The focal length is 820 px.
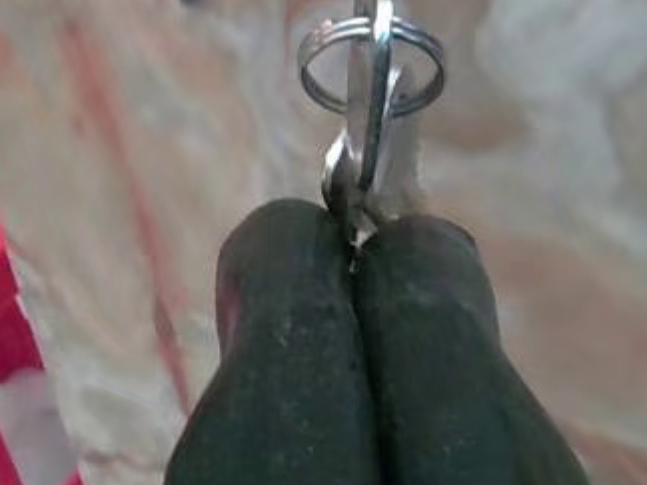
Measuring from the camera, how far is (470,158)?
311mm

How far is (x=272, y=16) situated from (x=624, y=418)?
218mm

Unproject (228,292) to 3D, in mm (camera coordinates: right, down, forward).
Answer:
(-10, 5, 82)

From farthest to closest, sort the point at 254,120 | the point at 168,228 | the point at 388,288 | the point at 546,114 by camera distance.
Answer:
the point at 168,228 → the point at 254,120 → the point at 546,114 → the point at 388,288

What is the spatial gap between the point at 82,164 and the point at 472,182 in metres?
0.231

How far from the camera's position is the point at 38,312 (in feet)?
1.838

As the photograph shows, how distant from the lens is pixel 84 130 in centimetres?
42.8

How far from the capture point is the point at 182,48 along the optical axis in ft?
1.176

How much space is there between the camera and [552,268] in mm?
319

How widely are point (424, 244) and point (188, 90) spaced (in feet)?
0.995

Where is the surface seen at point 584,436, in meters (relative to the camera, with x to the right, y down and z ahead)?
(0.112, 0.084, 0.356)

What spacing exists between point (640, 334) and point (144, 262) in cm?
26.9

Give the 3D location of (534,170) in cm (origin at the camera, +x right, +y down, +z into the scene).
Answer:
(7.6, -2.6, 30.0)

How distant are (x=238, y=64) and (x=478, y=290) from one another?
0.283 metres

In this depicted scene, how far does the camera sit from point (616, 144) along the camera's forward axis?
278mm

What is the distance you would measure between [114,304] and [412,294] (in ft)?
1.478

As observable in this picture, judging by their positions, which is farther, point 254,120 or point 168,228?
point 168,228

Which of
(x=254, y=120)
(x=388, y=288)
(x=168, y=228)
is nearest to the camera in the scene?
(x=388, y=288)

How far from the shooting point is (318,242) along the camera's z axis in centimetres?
8.6

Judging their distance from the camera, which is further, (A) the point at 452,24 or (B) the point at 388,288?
(A) the point at 452,24

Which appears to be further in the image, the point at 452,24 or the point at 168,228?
the point at 168,228

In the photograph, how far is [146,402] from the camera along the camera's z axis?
0.546m

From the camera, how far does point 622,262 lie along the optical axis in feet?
0.988
